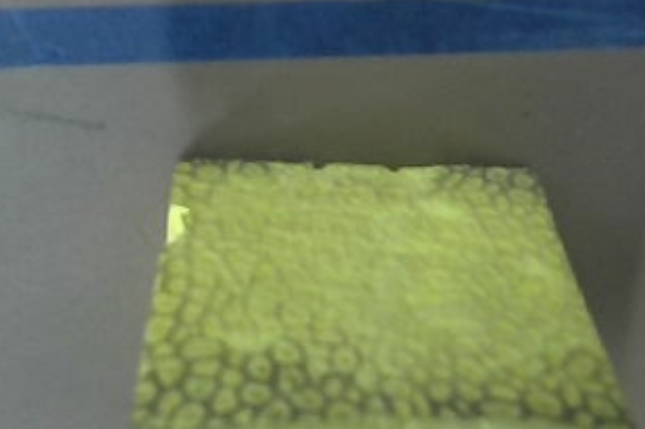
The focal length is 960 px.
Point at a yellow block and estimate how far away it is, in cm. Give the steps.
Pixel: (375, 340)
Opposite edges: (138, 369), (612, 369)
Size in the image = 612 - 138 = 474 px
True size: about 5.9 cm
Distance = focal length * true size / size in the image = 960 * 5.9 / 474 = 11.9 cm
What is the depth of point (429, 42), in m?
0.152
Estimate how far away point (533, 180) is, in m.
0.160
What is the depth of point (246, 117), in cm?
15.7
